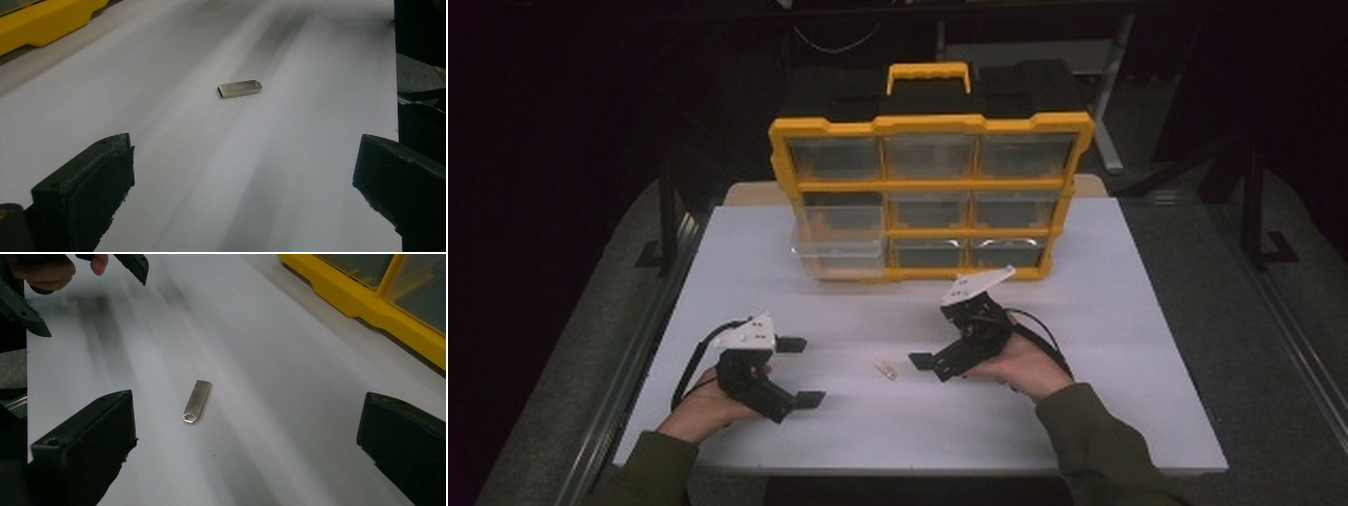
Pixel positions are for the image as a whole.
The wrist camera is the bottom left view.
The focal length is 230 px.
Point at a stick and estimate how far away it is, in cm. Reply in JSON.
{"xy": [196, 401], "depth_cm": 18.6}
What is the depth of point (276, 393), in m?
0.18
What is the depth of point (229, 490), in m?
0.15
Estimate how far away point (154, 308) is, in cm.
27.2
